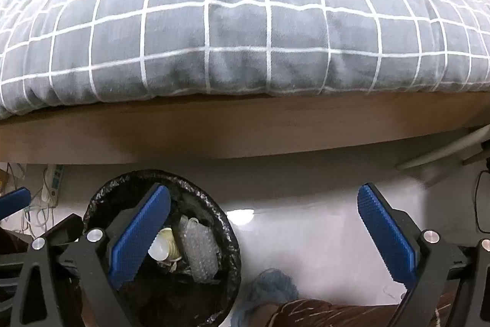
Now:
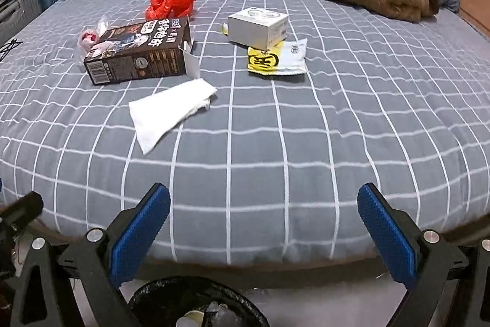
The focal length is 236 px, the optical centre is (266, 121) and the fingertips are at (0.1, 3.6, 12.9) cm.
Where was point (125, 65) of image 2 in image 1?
out of view
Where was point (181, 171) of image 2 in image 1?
out of view
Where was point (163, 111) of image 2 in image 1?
out of view
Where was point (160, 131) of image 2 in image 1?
out of view
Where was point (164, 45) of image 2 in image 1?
out of view
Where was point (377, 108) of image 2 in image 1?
out of view
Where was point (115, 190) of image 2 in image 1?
[50, 28]
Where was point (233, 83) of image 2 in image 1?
out of view
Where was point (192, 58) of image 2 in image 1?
out of view
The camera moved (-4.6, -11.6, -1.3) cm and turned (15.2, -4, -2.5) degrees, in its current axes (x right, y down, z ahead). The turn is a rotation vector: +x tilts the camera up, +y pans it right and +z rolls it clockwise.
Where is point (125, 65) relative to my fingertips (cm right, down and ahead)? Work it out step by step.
Match in image 1: out of view, so can't triangulate
Depth ≈ 26.9 cm
Right of the camera ≈ -18.9 cm
Down from the camera ≈ -7.5 cm
Offset = (right, down, depth) − fingertips = (-18.9, -7.5, 26.9) − (0.1, 3.6, 12.9) = (-19.0, -11.1, 14.0) cm
Would closing now pinch that exact spot? no
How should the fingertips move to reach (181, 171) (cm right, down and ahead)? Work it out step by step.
Match in image 1: out of view, so can't triangulate
Depth ≈ 19.2 cm
Right of the camera ≈ -7.3 cm
Down from the camera ≈ 4.3 cm
Offset = (right, down, depth) − fingertips = (-7.3, 4.3, 19.2) − (0.1, 3.6, 12.9) = (-7.4, 0.7, 6.3) cm
Would closing now pinch that exact spot? no
